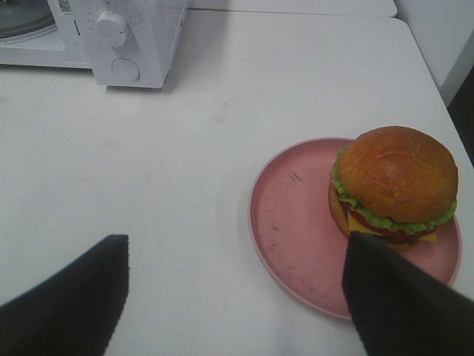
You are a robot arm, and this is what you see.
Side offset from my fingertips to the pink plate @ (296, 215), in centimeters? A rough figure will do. right 7 cm
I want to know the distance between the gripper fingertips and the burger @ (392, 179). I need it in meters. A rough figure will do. 0.23 m
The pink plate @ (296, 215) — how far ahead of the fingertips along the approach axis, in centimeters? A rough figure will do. 25 cm
